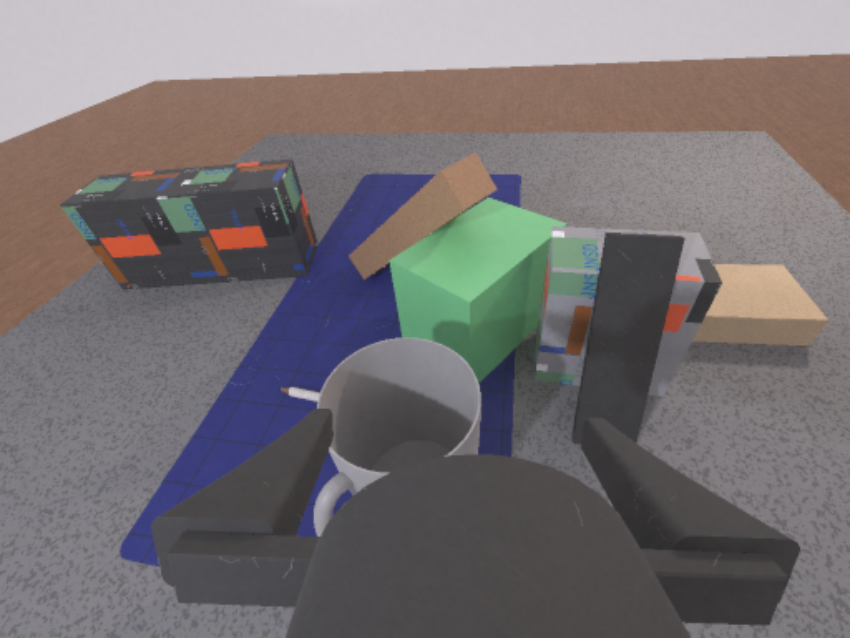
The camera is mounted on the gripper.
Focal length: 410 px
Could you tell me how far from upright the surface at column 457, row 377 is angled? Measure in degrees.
1

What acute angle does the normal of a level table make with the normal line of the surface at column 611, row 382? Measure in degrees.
67

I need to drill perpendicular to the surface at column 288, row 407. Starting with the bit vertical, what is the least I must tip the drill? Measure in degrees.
0

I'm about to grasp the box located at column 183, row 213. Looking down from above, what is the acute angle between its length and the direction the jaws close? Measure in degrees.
2

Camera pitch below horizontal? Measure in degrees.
43

